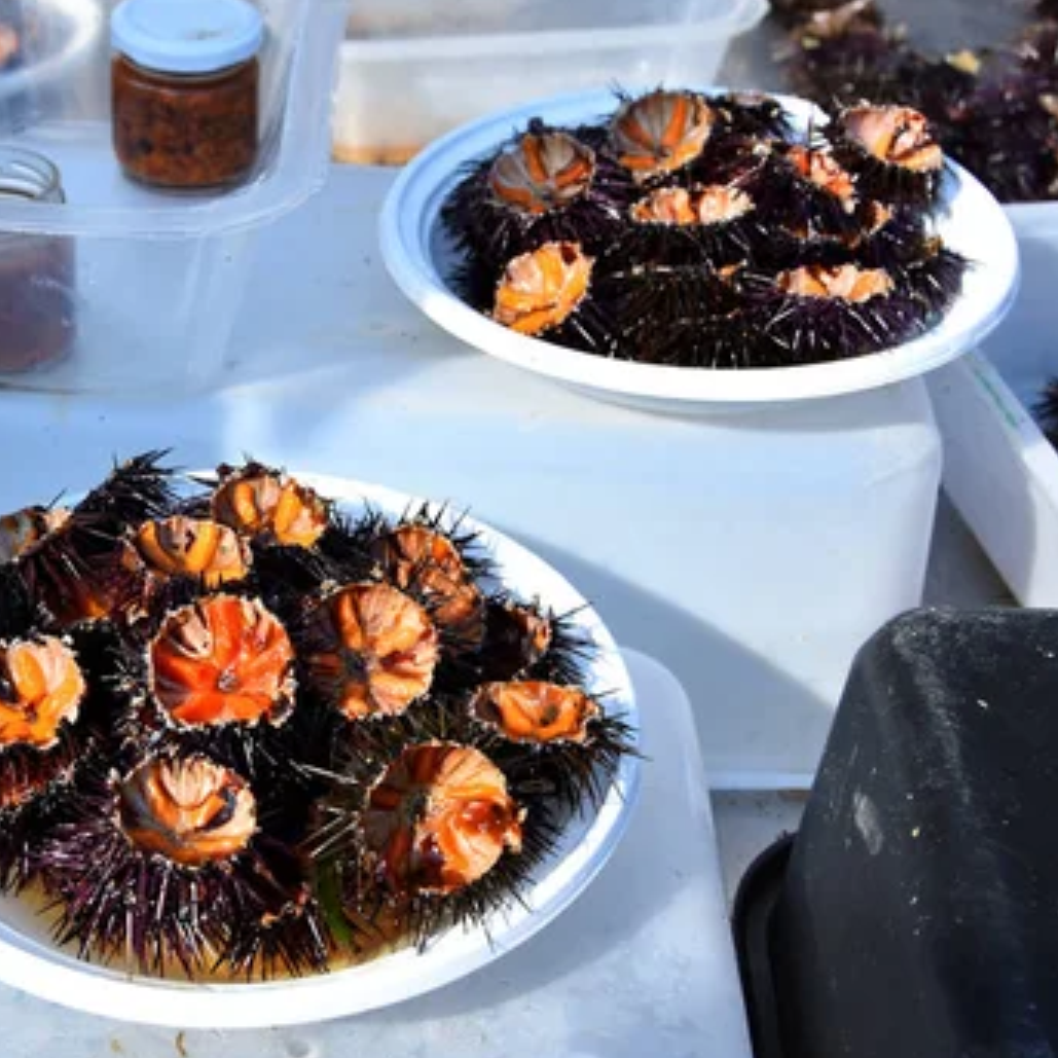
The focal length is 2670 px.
What's the camera's distance to the white foam container located at column 473, row 436, in centimeters? Digits only.
Answer: 93.8
For this photo, is the jar lid located at column 186, row 29 or the round white plate located at column 174, row 1000 closer to the camera?
Answer: round white plate
